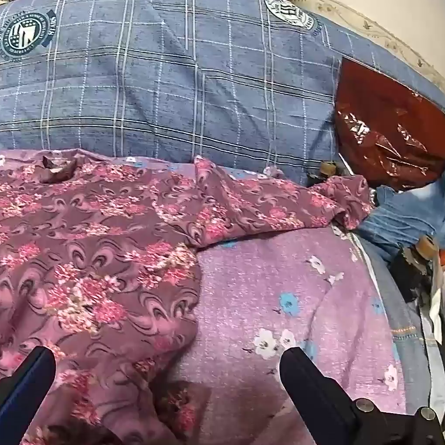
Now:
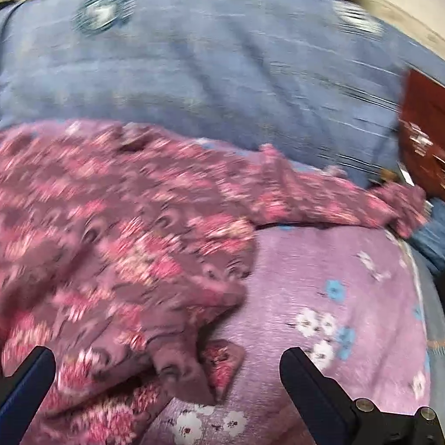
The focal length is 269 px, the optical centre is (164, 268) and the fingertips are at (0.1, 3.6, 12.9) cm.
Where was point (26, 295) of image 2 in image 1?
out of view
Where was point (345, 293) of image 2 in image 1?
[300, 304]
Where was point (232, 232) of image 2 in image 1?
[173, 261]
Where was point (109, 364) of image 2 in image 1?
[69, 439]
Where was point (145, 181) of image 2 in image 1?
[77, 213]
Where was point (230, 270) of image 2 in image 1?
[177, 304]
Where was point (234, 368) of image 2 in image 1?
[197, 409]
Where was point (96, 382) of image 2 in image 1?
out of view
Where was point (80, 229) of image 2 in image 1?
[15, 281]
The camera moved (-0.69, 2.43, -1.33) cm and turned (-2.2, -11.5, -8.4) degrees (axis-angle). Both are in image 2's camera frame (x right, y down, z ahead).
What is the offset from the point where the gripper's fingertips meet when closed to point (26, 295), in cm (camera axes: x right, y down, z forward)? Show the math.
Match in image 1: out of view, so can't triangulate
Depth by eye ≈ 21.2 cm
Right of the camera ≈ -12.1 cm
Down from the camera ≈ 2.3 cm
Offset = (right, down, depth) - fingertips = (-12.1, 2.3, 21.2) - (0.1, 3.6, 12.9) = (-12.2, -1.3, 8.3) cm
Between the fingers? no
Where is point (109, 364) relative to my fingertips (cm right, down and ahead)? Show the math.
Match in image 1: (69, 439)
Lens distortion: too large to triangulate
Depth by eye ≈ 13.5 cm
Right of the camera ≈ -3.0 cm
Down from the camera ≈ 5.1 cm
Offset = (right, down, depth) - fingertips = (-3.0, 5.1, 13.5) - (0.1, 3.6, 12.9) = (-3.1, 1.5, 0.6) cm
Between the fingers? maybe
